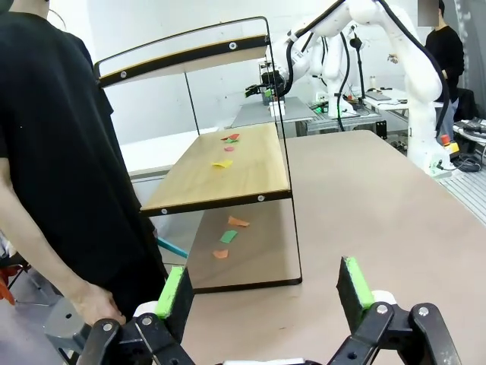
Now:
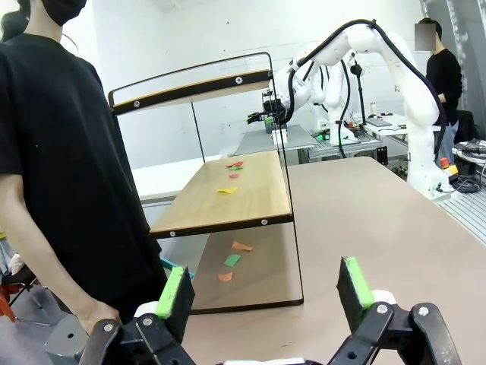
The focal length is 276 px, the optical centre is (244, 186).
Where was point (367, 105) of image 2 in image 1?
[367, 78]
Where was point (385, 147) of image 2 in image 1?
[384, 122]
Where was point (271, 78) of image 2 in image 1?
[268, 44]
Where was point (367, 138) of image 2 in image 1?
[367, 112]
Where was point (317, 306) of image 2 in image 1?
[315, 285]
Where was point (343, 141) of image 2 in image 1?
[342, 114]
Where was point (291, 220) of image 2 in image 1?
[290, 196]
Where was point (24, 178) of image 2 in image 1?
[10, 161]
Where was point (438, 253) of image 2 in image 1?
[440, 233]
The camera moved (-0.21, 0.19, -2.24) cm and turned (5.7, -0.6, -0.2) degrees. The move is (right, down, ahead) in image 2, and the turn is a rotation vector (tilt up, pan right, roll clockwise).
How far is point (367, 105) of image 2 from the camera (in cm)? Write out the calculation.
In image 1: (367, 78)
Lens distortion: too large to triangulate
Depth by eye ≈ 327.2 cm
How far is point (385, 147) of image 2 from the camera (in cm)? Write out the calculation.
In image 1: (384, 122)
Lens distortion: too large to triangulate
Depth by eye ≈ 187.8 cm
